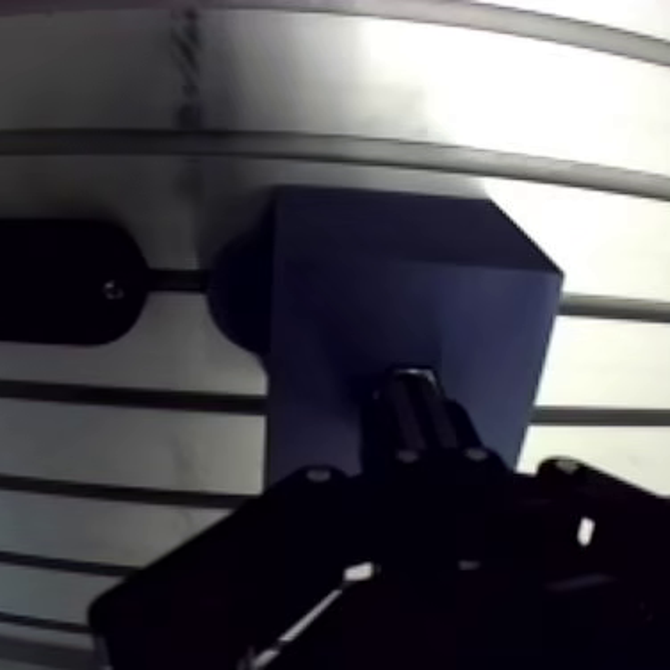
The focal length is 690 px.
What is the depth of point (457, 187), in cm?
22.5
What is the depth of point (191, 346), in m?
0.253
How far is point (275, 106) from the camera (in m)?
0.212
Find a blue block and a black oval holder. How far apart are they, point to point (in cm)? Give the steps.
Blue block: pixel (430, 294), depth ≈ 16.7 cm
Black oval holder: pixel (11, 282), depth ≈ 22.5 cm
Difference in the image plane ≈ 13.2 cm
Depth difference = 22.5 − 16.7 = 5.8 cm
Straight-line distance = √(difference in the image plane² + depth difference²) = √(13.2² + 5.8²) = 14.4 cm
